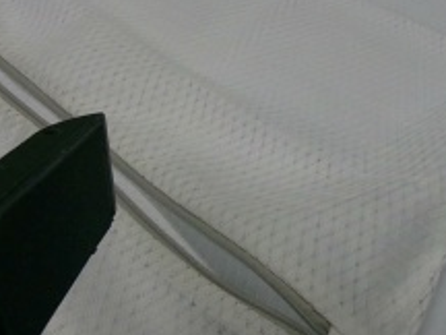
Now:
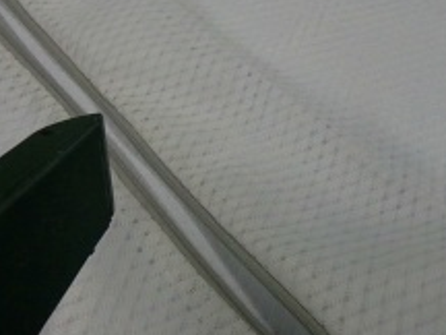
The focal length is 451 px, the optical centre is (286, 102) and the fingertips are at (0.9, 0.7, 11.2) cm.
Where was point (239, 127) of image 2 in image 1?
[184, 126]
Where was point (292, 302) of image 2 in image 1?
[238, 251]
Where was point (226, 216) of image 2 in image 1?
[175, 190]
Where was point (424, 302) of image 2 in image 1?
[348, 238]
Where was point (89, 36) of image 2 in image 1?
[52, 65]
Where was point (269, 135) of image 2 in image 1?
[209, 130]
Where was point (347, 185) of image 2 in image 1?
[275, 160]
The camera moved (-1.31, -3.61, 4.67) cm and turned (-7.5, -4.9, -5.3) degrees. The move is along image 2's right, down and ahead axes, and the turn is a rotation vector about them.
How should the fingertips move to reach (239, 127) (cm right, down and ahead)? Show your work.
Same point in image 1: (184, 126)
Lens distortion: small
Corrected for the turn = (184, 126) rotated by (7.5, 4.9, 5.3) degrees = (225, 59)
Shift in y = 59 − 127 = -68 px
Pixels from centre = 59 − 102 = -43 px
Depth = (focal length × move down − pixels from centre × move ahead) ÷ shift = (451 × (-3.61) − (-43) × 4.67) ÷ (-68) = (-1628.11 − (-200.81)) ÷ (-68) = -1427.3 ÷ (-68) = 21.0 cm
Right of the camera = (x − centre x) × depth ÷ focal length = (239 − 286) × 21.0 ÷ 451 = -2.2 cm
Down from the camera = (y − centre y) × depth ÷ focal length = (127 − 102) × 21.0 ÷ 451 = 1.2 cm
From the fingertips = (right, down, depth) − fingertips = (-2.2, 1.2, 21.0) − (0.9, 0.7, 11.2) = (-3.1, 0.5, 9.8) cm
Would closing now pinch that exact spot? no
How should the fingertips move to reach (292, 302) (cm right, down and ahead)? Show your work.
Same point in image 1: (238, 251)
Lens distortion: small
Corrected for the turn = (238, 251) rotated by (7.5, 4.9, 5.3) degrees = (267, 184)
Shift in y = 184 − 302 = -118 px
Pixels from centre = 184 − 102 = 82 px
Depth = (focal length × move down − pixels from centre × move ahead) ÷ shift = (451 × (-3.61) − 82 × 4.67) ÷ (-118) = (-1628.11 − 382.94) ÷ (-118) = -2011.05 ÷ (-118) = 17.0 cm
Right of the camera = (x − centre x) × depth ÷ focal length = (292 − 286) × 17.0 ÷ 451 = 0.2 cm
Down from the camera = (y − centre y) × depth ÷ focal length = (302 − 102) × 17.0 ÷ 451 = 7.5 cm
From the fingertips = (right, down, depth) − fingertips = (0.2, 7.5, 17.0) − (0.9, 0.7, 11.2) = (-0.7, 6.8, 5.8) cm
Would closing now pinch that exact spot? no
